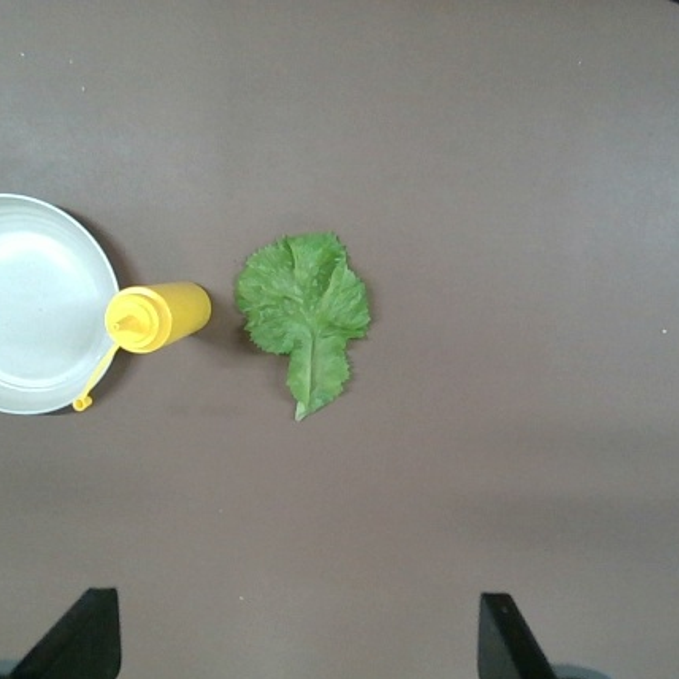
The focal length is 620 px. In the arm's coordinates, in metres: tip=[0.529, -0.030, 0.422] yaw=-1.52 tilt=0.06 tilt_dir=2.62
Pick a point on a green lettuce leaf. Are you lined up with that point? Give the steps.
Green lettuce leaf: at (300, 297)
Where the gripper would land: (342, 375)
Error right in the image ≈ -0.036 m
Error up in the image ≈ 0.073 m
Image right, in the arm's axes = (cos(yaw), sin(yaw)) = (cos(-1.52), sin(-1.52)) = (0.051, -0.999)
Image up, in the arm's axes = (-sin(yaw), cos(yaw)) = (0.999, 0.051)
Move = error right × image right + error up × image up = -0.036 × (0.051, -0.999) + 0.073 × (0.999, 0.051) = (0.071, 0.040) m
Target = tip + move = (0.529, -0.030) + (0.071, 0.040) = (0.600, 0.010) m
Distance to move = √(0.071² + 0.040²) = 0.081 m
Lined up (within 0.02 m)? 0.081 ≥ 0.02, so no
